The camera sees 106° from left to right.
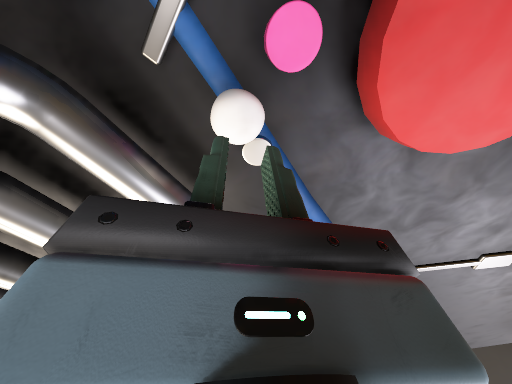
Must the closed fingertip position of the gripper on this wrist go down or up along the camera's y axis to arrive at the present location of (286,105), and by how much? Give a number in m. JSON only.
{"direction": "up", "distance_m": 0.063}

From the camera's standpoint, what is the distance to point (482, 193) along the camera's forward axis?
290mm

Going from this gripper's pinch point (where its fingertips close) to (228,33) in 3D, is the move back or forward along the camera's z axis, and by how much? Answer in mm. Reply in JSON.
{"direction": "forward", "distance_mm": 21}

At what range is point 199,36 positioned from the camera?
0.546ft

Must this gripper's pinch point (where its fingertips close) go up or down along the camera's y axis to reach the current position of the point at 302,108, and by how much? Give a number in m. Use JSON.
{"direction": "up", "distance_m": 0.061}

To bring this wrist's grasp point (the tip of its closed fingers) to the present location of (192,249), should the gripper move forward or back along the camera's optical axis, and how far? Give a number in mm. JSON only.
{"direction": "back", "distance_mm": 96}

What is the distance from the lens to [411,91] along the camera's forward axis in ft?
0.503

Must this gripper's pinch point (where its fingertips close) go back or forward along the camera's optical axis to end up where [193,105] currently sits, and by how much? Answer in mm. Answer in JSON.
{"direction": "forward", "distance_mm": 57}

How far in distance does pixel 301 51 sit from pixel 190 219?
164mm

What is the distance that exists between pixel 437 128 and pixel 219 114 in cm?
19.2

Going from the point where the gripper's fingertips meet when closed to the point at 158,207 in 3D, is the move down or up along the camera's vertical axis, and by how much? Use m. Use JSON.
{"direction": "down", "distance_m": 0.035}

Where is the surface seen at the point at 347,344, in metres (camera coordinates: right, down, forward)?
(0.021, 0.035, 0.044)

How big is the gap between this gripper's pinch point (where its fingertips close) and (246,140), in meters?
0.032

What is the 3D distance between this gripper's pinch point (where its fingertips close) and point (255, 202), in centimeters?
15.2

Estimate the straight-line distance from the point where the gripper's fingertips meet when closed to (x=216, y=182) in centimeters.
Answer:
6.0

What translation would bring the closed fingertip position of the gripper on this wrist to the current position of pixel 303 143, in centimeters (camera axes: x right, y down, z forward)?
(6.6, -2.9, 8.6)

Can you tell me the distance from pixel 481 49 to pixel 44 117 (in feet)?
1.075

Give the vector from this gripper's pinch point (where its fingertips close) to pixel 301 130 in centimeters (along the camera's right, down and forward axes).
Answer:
(6.1, -4.2, 7.6)

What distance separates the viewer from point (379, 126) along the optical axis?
19.5 cm

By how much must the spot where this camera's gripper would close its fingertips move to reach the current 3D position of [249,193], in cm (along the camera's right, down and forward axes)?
(-0.2, 3.3, 13.4)
